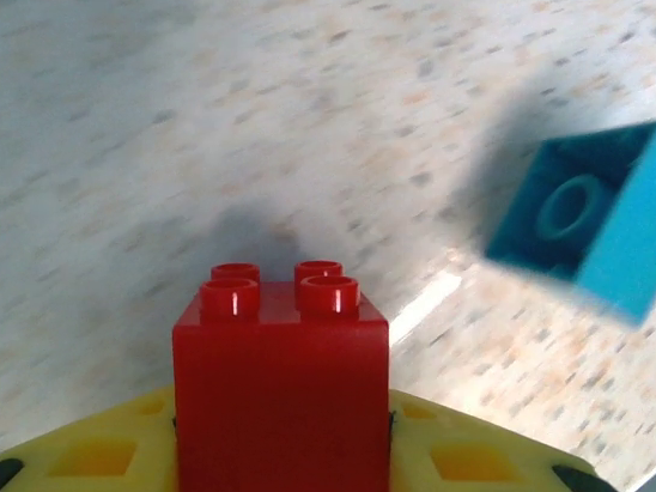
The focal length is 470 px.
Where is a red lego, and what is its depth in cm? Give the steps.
Location: (283, 362)
Opposite edges: (176, 395), (387, 395)
Span in the image = 387 - 176 = 211 px
Actual span: about 3.0 cm
Distance from the camera = focal length * actual span / span in the image = 470 * 3.0 / 211 = 6.7 cm
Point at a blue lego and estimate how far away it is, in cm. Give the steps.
Location: (581, 224)
Opposite edges: (567, 282), (639, 125)
Span in the image = sqrt((639 - 567)^2 + (282 - 125)^2) = 173 px
Actual span: about 3.0 cm
Distance from the camera = focal length * actual span / span in the image = 470 * 3.0 / 173 = 8.2 cm
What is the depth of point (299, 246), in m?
0.105
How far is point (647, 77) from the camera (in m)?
0.106
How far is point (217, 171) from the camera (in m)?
0.102
